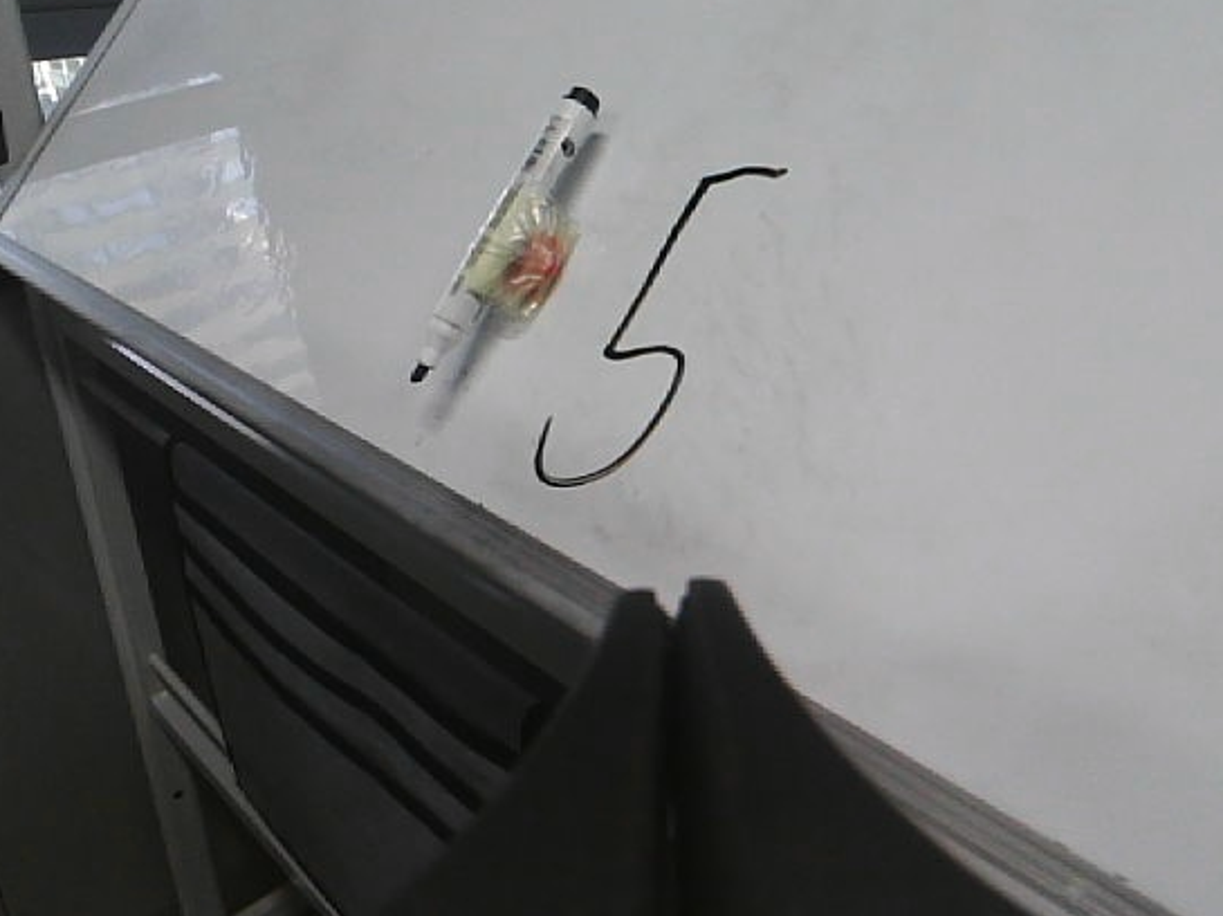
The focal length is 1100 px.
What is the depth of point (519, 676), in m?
0.41
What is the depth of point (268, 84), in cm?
64.2
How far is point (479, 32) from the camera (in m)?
0.53
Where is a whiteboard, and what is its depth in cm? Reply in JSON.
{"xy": [1017, 441], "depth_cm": 29.3}
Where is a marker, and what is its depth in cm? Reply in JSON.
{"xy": [515, 261], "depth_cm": 42.1}
